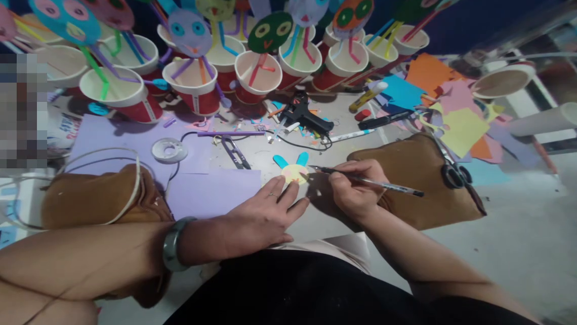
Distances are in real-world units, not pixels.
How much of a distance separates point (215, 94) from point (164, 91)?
11.3 centimetres

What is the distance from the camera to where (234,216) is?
0.601 feet

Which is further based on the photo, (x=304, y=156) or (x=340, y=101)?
(x=340, y=101)

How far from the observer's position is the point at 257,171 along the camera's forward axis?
276 mm

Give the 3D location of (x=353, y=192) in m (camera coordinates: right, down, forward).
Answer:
(0.083, 0.053, 0.228)

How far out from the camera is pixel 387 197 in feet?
1.042

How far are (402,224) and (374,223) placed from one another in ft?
0.148

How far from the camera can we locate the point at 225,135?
10.84 inches

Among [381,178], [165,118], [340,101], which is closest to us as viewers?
[381,178]

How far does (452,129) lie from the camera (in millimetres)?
406

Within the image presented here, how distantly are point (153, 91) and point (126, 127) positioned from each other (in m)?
0.097

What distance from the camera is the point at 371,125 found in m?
0.356

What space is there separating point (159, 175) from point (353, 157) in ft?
1.135

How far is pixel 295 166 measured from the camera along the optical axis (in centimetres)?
30.0

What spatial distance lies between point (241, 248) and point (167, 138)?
24.2 cm

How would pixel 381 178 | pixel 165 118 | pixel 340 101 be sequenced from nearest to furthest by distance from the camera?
pixel 381 178 < pixel 165 118 < pixel 340 101

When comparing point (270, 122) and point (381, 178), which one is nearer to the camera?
point (381, 178)

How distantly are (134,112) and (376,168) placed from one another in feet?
1.272

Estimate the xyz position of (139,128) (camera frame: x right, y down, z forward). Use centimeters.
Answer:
(-25.6, -7.7, 24.1)

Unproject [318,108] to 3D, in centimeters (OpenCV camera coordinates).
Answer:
(5.9, -14.9, 35.8)

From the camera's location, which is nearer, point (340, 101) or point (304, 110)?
point (304, 110)

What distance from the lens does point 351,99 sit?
0.383m

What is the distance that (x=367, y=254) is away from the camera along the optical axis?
446mm
